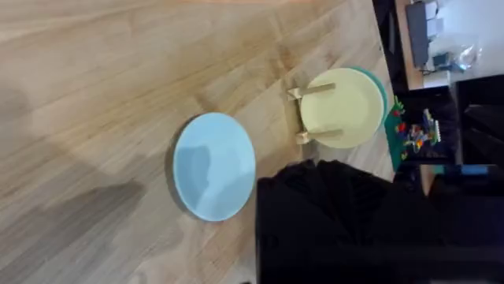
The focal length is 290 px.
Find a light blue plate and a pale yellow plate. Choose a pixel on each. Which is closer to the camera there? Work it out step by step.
Light blue plate: pixel (214, 157), depth ≈ 30.5 cm
Pale yellow plate: pixel (345, 109), depth ≈ 40.7 cm
Compare the depths: 30.5 < 40.7
Closer: light blue plate
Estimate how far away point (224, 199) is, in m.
0.309
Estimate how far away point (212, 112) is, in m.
0.313
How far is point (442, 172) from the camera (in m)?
2.112
